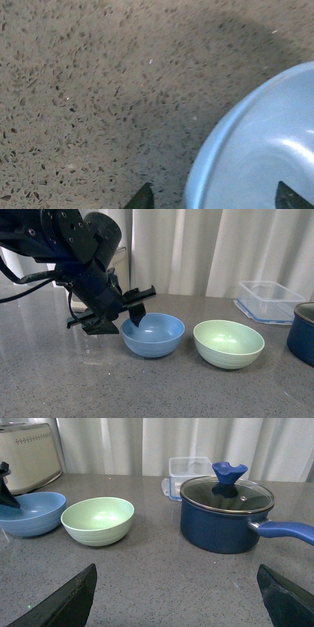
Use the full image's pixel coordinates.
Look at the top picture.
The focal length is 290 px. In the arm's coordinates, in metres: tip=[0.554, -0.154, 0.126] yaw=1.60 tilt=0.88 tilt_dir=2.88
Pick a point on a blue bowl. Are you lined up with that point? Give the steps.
Blue bowl: pixel (312, 170)
Going straight down, the gripper lands at: (166, 200)
Offset right in the image ≈ 0.083 m
Offset up in the image ≈ 0.020 m
Image right, in the arm's axes = (cos(yaw), sin(yaw)) = (cos(1.60), sin(1.60)) = (-0.029, 1.000)
Image up, in the arm's axes = (-sin(yaw), cos(yaw)) = (-1.000, -0.029)
Move = offset right × image right + offset up × image up = 0.083 × (-0.029, 1.000) + 0.020 × (-1.000, -0.029) = (-0.022, 0.082) m
Goal = tip + move = (0.554, -0.154) + (-0.022, 0.082) = (0.532, -0.072) m
Length of the move = √((-0.022)² + 0.082²) = 0.085 m
Lined up (within 0.02 m)? 0.085 ≥ 0.02, so no
